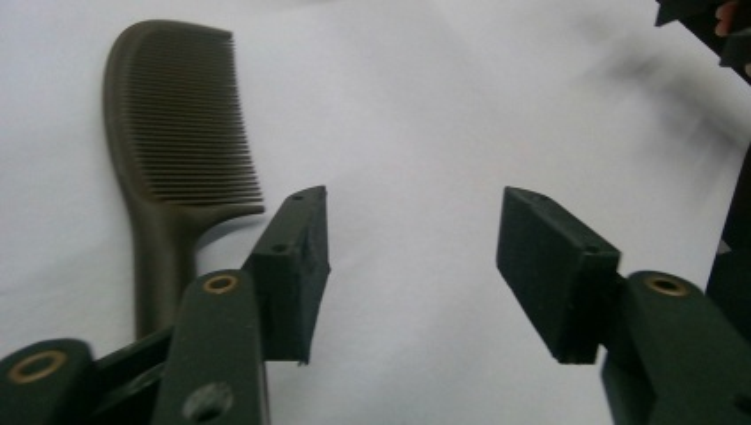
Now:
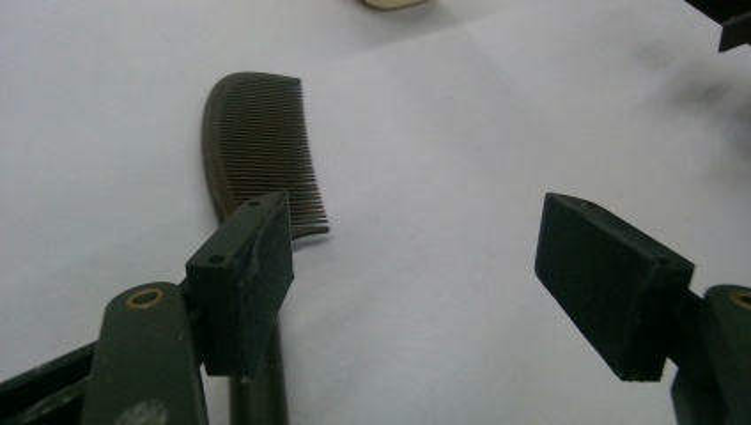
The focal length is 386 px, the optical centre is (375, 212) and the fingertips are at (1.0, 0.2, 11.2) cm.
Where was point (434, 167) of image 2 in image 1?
[385, 139]
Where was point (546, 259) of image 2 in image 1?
[504, 251]
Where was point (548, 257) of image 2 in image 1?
[505, 249]
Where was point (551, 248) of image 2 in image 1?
[508, 240]
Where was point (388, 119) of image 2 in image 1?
[334, 83]
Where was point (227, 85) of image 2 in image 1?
[138, 35]
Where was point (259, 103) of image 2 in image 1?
[180, 58]
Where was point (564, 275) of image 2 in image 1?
[516, 265]
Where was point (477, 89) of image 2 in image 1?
[429, 54]
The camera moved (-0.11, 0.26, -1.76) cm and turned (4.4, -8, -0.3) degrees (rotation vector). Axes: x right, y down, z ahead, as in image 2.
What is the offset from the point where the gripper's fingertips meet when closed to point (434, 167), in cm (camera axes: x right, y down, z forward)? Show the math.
Match in image 1: (385, 139)
Lens distortion: small
Corrected for the turn = (385, 139) rotated by (-4.4, 8, 0.3) degrees = (439, 169)
Disparity in x = 439 - 434 = 5 px, too small to triangulate
Estimated depth ~ 22.3 cm
Right of the camera = (x - centre x) * depth / focal length = (434 - 375) * 22.3 / 386 = 3.4 cm
Down from the camera = (y - centre y) * depth / focal length = (167 - 212) * 22.3 / 386 = -2.6 cm
Offset = (right, down, depth) - fingertips = (3.4, -2.6, 22.3) - (1.0, 0.2, 11.2) = (2.4, -2.8, 11.1) cm
Would closing now pinch that exact spot? no
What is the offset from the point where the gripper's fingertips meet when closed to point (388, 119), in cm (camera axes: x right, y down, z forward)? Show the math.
Match in image 1: (334, 83)
Lens distortion: small
Corrected for the turn = (334, 83) rotated by (-4.4, 8, 0.3) degrees = (389, 116)
Disparity in y = 116 - 119 = -3 px, too small to triangulate
Estimated depth ~ 23.3 cm
Right of the camera = (x - centre x) * depth / focal length = (388 - 375) * 23.3 / 386 = 0.8 cm
Down from the camera = (y - centre y) * depth / focal length = (119 - 212) * 23.3 / 386 = -5.6 cm
Offset = (right, down, depth) - fingertips = (0.8, -5.6, 23.3) - (1.0, 0.2, 11.2) = (-0.2, -5.8, 12.1) cm
Would closing now pinch that exact spot? no
